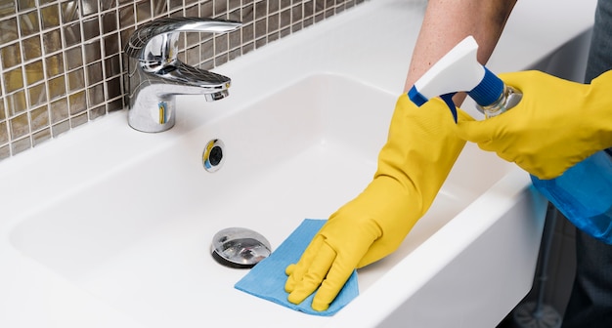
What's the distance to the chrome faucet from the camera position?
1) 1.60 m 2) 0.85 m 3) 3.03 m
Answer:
1
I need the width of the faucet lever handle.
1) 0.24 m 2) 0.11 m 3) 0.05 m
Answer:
3
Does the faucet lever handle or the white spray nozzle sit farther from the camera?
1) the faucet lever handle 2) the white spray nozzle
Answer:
1
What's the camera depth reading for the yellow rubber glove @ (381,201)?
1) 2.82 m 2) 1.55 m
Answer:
2
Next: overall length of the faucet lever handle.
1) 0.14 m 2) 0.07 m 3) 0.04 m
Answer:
1
